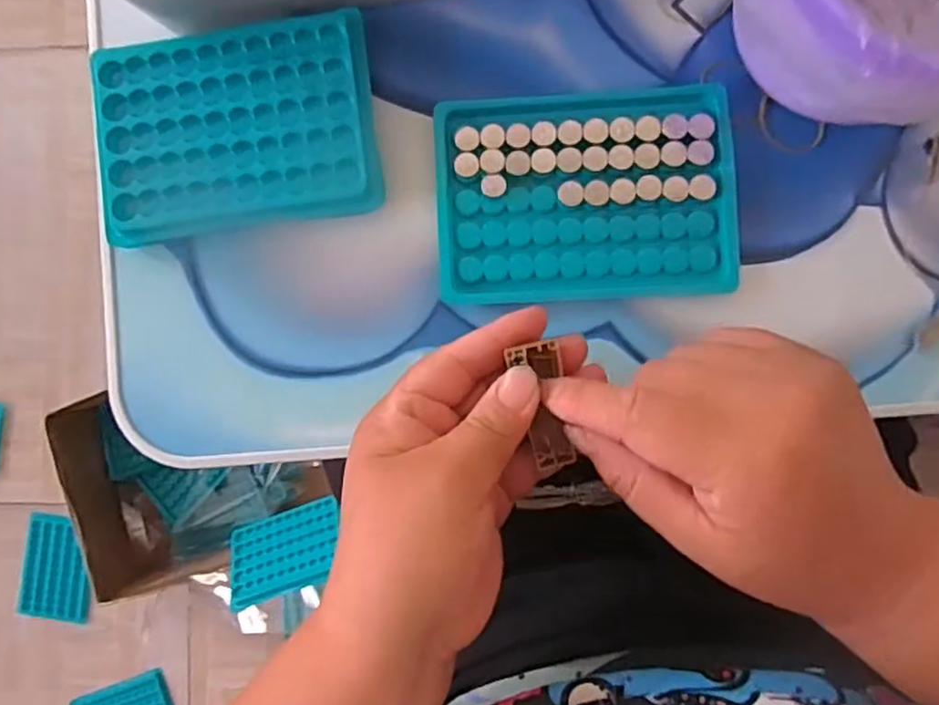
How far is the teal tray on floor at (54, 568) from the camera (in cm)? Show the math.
Edge pixels: (54, 514), (54, 621)
True size ≈ 13.9 cm
Apparent size = 621 - 514 = 107 px
Focal length ≈ 680 px
Depth = focal length * true size / apparent size = 680 * 13.9 / 107 = 88.3 cm
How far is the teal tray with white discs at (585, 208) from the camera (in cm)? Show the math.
Edge pixels: (436, 194), (736, 194)
True size ≈ 13.8 cm
Apparent size = 736 - 436 = 300 px
Depth = focal length * true size / apparent size = 680 * 13.8 / 300 = 31.3 cm
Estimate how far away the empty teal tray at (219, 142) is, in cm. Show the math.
Edge pixels: (96, 149), (372, 109)
True size ≈ 13.1 cm
Apparent size = sqrt((372 - 96)^2 + (149 - 109)^2) = 279 px
Depth = focal length * true size / apparent size = 680 * 13.1 / 279 = 31.9 cm
